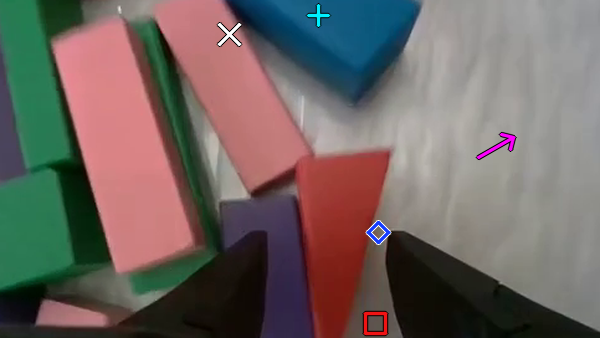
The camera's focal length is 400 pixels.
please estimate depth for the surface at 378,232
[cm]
13.6

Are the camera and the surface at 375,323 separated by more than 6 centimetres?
Yes

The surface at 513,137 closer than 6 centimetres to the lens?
No

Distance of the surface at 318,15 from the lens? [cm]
12.1

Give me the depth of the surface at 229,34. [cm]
13.4

